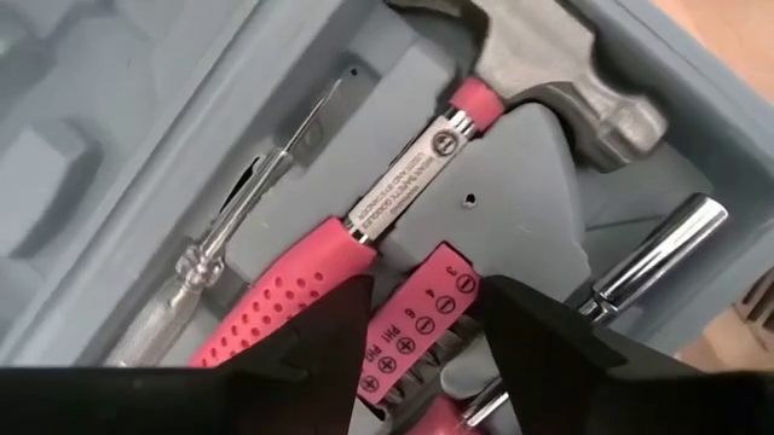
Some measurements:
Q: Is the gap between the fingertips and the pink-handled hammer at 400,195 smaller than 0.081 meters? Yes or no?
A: Yes.
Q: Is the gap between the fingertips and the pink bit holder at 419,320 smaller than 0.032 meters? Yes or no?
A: Yes.
